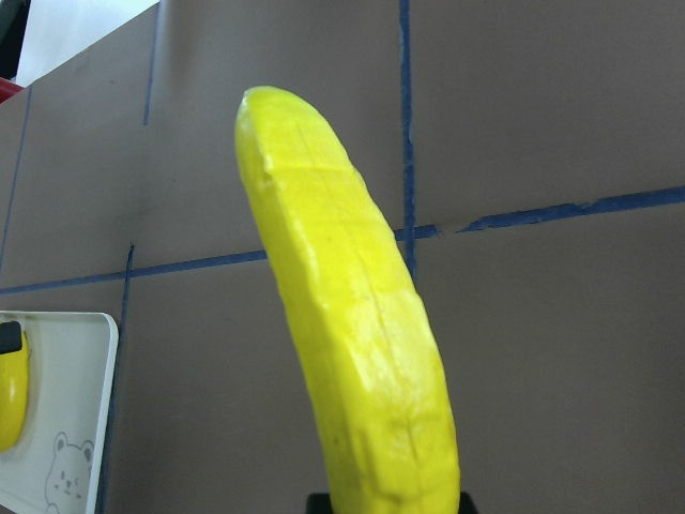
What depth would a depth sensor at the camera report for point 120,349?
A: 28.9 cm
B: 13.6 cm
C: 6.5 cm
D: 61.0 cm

D: 61.0 cm

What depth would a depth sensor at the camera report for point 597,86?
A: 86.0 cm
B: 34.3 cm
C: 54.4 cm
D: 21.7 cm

B: 34.3 cm

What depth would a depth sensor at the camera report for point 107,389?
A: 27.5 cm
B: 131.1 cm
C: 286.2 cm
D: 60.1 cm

D: 60.1 cm

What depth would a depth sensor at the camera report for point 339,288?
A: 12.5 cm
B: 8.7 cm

A: 12.5 cm

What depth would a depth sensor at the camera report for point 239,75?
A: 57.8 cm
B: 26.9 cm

A: 57.8 cm

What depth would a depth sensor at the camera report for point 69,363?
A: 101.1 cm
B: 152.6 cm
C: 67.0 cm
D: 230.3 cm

C: 67.0 cm

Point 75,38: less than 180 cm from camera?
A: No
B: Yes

B: Yes

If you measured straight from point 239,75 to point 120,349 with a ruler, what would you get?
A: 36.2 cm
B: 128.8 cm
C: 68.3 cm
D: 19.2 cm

A: 36.2 cm

